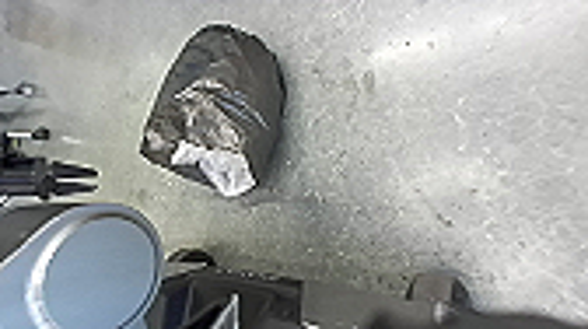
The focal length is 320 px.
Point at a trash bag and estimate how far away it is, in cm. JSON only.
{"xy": [211, 134], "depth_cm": 57.9}
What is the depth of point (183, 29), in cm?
97.2
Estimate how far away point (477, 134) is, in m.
0.52
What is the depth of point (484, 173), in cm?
50.6
